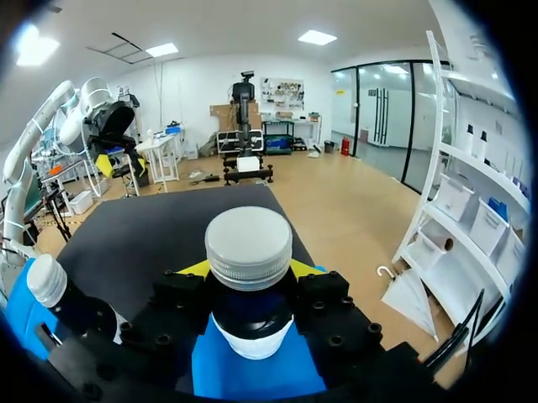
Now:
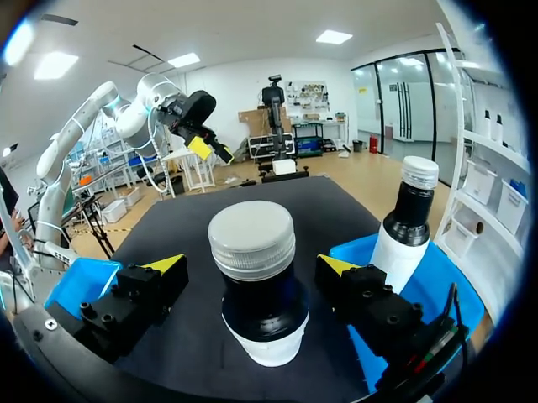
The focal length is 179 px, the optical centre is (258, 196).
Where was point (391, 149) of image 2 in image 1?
[364, 153]
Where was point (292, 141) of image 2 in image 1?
[261, 138]
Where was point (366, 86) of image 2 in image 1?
[345, 89]
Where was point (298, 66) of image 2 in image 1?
[276, 64]
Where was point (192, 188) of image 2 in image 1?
[156, 181]
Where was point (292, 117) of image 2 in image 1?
[264, 114]
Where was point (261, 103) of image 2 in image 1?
[231, 98]
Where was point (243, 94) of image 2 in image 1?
[217, 87]
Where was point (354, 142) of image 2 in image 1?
[326, 143]
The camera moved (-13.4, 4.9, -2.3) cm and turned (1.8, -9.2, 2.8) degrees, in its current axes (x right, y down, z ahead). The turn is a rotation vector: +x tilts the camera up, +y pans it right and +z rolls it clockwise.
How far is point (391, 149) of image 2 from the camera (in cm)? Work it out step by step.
Match in image 1: (364, 153)
Lens distortion: too large to triangulate
Estimated depth ≈ 311.1 cm
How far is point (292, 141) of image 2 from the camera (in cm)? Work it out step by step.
Match in image 1: (261, 138)
Lens distortion: small
Without the rotation = (261, 138) rotated by (-1.8, 9.2, -2.8) degrees = (287, 143)
Disparity in x = 287 - 292 = -5 px, too small to triangulate
Estimated depth ≈ 346.6 cm
